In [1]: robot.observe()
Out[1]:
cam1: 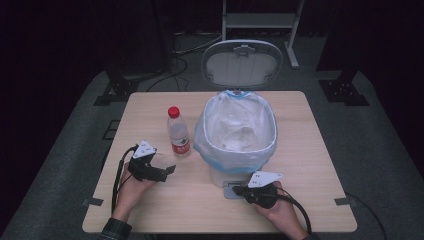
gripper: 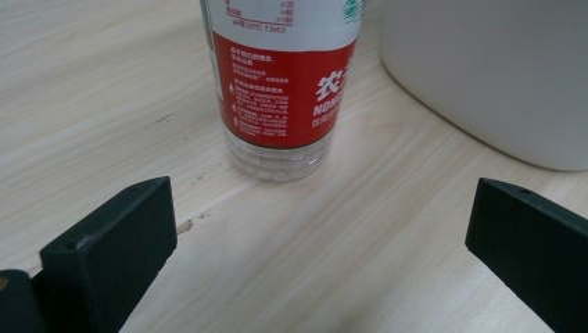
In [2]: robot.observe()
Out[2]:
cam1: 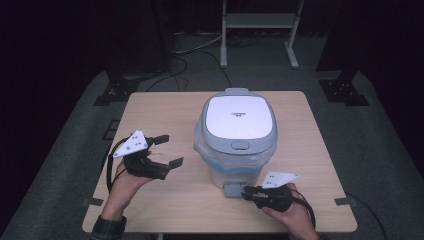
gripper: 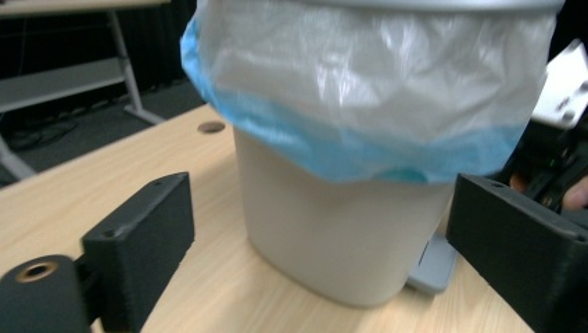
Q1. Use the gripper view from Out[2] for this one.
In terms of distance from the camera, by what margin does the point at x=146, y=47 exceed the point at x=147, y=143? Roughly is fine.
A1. 1.94 metres

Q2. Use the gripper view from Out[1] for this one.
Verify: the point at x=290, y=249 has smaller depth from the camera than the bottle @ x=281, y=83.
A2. no

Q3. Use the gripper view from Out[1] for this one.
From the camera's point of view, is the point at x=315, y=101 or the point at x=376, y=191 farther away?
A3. the point at x=376, y=191

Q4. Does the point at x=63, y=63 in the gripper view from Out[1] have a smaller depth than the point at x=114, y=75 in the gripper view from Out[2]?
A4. yes

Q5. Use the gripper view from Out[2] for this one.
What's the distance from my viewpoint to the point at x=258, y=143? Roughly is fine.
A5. 0.22 metres

